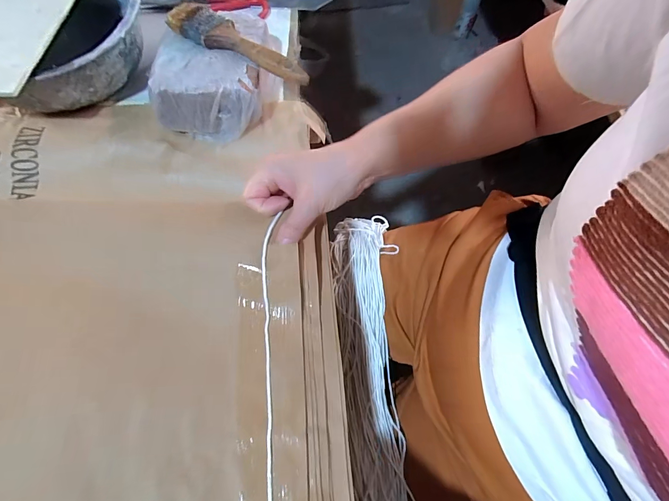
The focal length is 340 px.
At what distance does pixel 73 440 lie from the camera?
0.245 m

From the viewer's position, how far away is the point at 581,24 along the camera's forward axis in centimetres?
23.3

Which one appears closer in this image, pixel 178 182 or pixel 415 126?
pixel 415 126

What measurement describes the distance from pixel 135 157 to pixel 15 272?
0.168 meters

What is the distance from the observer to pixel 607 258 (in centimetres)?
17.0

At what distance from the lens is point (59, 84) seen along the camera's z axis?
1.196 feet

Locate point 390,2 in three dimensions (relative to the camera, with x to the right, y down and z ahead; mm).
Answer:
(268, -1180, 1615)

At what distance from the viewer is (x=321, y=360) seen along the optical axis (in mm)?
307

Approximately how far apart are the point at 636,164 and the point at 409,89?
1328 mm

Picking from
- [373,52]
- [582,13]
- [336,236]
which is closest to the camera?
[582,13]

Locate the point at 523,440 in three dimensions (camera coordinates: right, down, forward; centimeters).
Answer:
(14.2, 14.2, 25.4)

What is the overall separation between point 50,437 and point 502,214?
1.441ft

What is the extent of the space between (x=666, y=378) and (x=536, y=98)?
0.239m

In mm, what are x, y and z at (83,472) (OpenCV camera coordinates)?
(-173, 153, 235)

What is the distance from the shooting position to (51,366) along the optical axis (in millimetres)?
267

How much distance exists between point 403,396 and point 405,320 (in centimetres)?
9.8

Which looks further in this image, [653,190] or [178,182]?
[178,182]

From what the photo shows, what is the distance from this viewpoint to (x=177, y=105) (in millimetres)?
362

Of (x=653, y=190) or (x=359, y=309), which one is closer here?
(x=653, y=190)

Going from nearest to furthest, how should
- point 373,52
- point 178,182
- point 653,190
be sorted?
point 653,190 → point 178,182 → point 373,52

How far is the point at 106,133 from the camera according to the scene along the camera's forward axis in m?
0.395

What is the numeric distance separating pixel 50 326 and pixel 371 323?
322 millimetres

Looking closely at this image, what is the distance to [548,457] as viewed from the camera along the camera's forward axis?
24.6 centimetres
